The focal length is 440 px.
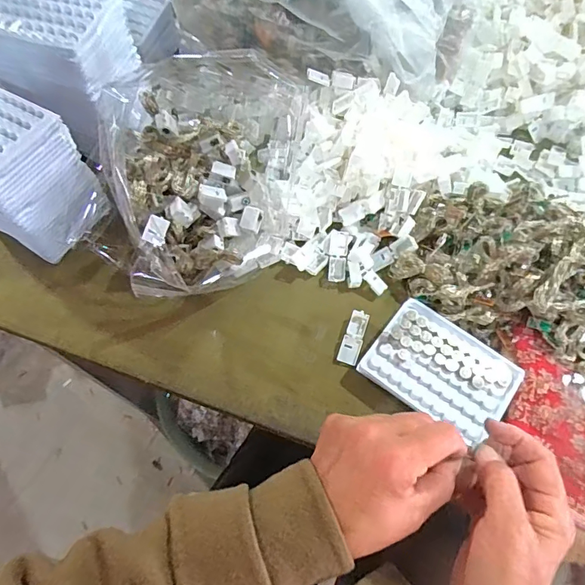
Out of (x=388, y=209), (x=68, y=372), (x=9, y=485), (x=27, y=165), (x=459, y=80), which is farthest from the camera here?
(x=68, y=372)

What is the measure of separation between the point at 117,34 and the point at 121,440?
34.62 inches

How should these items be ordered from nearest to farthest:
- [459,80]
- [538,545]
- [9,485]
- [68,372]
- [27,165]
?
[538,545], [27,165], [459,80], [9,485], [68,372]

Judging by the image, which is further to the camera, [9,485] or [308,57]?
[9,485]

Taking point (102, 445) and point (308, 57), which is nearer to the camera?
point (308, 57)

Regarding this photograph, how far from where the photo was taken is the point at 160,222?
16.97 inches

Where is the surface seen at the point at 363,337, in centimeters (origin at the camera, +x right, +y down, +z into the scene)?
(7.2, 4.6, 44.6)

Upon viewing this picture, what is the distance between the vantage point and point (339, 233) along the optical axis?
0.483 metres

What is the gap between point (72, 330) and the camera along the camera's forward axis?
0.448 meters

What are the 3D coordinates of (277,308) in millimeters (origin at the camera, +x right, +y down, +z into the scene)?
(-15, 17, 466)

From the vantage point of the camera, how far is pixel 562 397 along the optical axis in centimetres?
39.6

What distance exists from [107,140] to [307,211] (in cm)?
22.0

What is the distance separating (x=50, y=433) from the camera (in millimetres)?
1063

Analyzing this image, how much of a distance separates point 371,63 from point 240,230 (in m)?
0.252

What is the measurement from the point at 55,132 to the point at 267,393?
310 mm

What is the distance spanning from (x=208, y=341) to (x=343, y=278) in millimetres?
156

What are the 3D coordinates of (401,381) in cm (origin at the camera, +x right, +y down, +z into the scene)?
(10.2, 8.3, 40.6)

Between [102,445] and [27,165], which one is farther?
[102,445]

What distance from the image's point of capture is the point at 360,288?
472mm

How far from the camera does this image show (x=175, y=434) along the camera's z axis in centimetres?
94.6

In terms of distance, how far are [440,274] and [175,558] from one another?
0.332 meters

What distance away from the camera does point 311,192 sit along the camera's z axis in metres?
0.487

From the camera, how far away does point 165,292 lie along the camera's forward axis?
427mm
